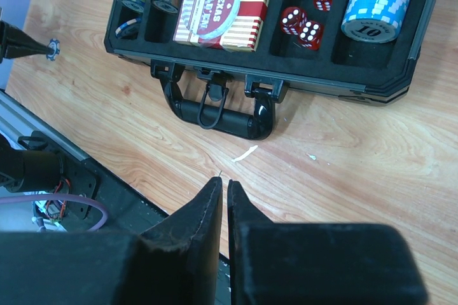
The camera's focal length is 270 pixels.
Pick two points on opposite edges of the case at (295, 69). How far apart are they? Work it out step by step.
Physical size: about 24.3 cm
Edges: (151, 69), (414, 69)
Apparent size = 414 - 151 = 263 px
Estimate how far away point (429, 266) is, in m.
0.212
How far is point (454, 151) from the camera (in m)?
0.209
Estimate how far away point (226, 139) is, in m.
0.306
